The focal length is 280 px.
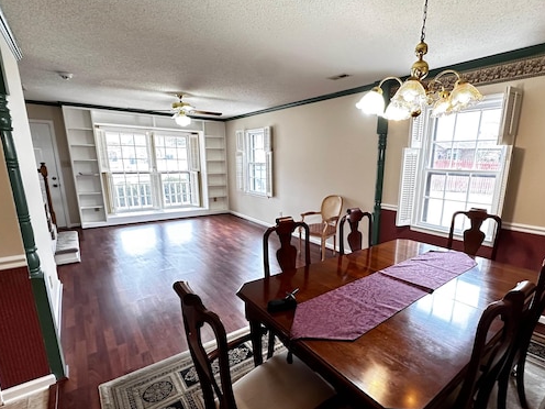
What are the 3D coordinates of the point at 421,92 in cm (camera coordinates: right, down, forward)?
(73, -54, 135)

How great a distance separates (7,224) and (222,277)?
2.16 m

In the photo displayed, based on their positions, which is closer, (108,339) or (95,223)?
(108,339)

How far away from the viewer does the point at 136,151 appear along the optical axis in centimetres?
663

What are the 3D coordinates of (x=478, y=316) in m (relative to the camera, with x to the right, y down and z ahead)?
(0.97, 0.53, 1.21)

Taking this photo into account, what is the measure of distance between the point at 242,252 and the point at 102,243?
2.46 meters

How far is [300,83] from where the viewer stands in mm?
3677

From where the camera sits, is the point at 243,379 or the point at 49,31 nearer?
the point at 243,379

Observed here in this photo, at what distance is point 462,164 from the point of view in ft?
9.31

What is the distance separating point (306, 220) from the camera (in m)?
4.97

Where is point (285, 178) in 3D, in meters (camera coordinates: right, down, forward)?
(0.27, -0.47, 5.40)

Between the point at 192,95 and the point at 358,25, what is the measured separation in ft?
10.3

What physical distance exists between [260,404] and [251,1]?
221cm

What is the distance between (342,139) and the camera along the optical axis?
4.11m

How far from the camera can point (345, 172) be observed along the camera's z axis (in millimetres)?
4115

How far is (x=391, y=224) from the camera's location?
350 cm

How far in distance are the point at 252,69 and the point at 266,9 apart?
130cm

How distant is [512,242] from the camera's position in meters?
2.44

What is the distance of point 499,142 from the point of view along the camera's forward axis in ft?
7.69

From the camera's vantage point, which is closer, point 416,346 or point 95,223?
point 416,346

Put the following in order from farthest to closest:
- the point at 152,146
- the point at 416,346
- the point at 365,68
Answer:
the point at 152,146
the point at 365,68
the point at 416,346

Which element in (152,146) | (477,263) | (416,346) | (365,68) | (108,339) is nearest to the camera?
(416,346)

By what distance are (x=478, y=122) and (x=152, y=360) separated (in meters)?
3.56
